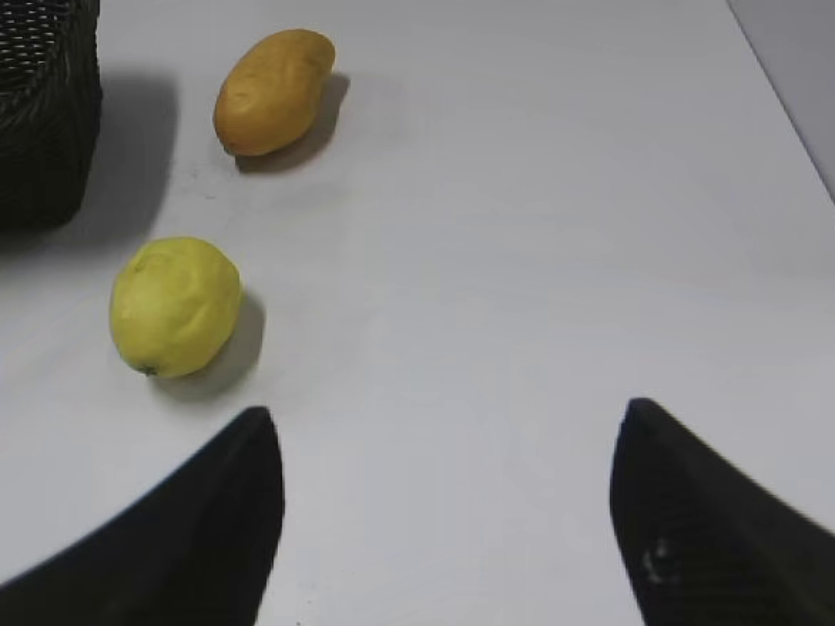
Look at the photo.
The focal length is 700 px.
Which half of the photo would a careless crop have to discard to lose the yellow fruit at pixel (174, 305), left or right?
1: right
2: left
2: left
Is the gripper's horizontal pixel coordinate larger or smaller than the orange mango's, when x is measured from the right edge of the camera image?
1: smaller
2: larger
1: smaller
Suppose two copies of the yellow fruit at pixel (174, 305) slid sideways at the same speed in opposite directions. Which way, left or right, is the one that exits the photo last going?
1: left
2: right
2: right
